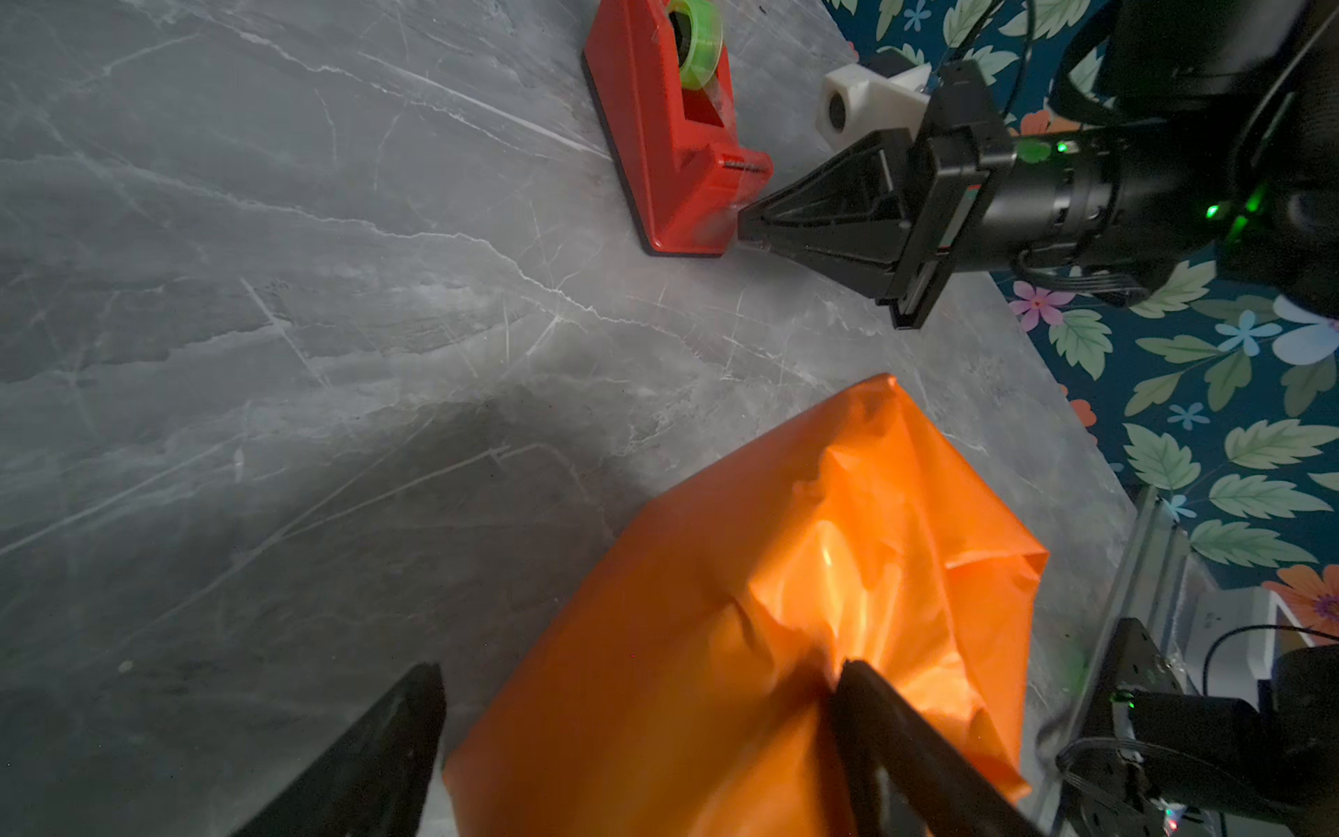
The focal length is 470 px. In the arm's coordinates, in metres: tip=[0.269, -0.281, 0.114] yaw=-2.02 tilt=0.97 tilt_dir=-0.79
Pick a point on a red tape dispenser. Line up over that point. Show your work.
Red tape dispenser: pixel (653, 56)
Where the gripper would land: (648, 683)
Offset right in the picture ≈ 0.025 m
Offset up in the picture ≈ 0.277 m
Picture right, in the arm's axes = (cos(yaw), sin(yaw)) = (cos(-2.02), sin(-2.02)) = (-0.434, -0.901)
Picture up, in the arm's axes = (-sin(yaw), cos(yaw)) = (0.901, -0.434)
Move = offset right * picture right + offset up * picture up = 0.025 * (-0.434, -0.901) + 0.277 * (0.901, -0.434) = (0.239, -0.143) m
New position = tip + move = (0.269, -0.281) + (0.239, -0.143) = (0.508, -0.424) m
Distance to move = sqrt(0.239^2 + (-0.143)^2) = 0.279 m
Lined up already (within 0.02 m)? 0.279 >= 0.02, so no
